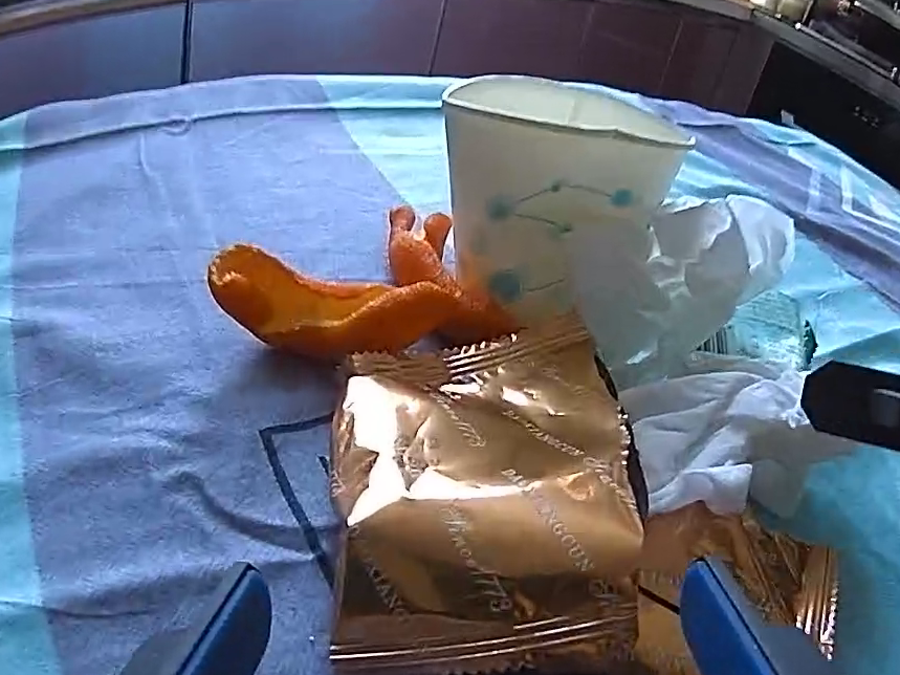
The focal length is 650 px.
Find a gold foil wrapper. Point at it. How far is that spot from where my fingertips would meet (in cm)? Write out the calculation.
Where the fingertips would meet: pixel (472, 568), depth ≈ 13.1 cm
Gold foil wrapper: pixel (481, 464), depth ≈ 14.5 cm
Ahead = object depth - fingertip depth = 14.5 - 13.1 = 1.4 cm
Right of the fingertips ≈ 0.2 cm
Down from the fingertips ≈ -2.0 cm
Distance = √(ahead² + right² + down²) = √(1.4² + 0.2² + (-2.0)²) = 2.4 cm
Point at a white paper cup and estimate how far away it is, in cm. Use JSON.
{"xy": [546, 157], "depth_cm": 17.6}
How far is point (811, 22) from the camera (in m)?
1.33
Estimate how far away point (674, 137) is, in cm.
20.5
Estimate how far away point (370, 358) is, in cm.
17.9
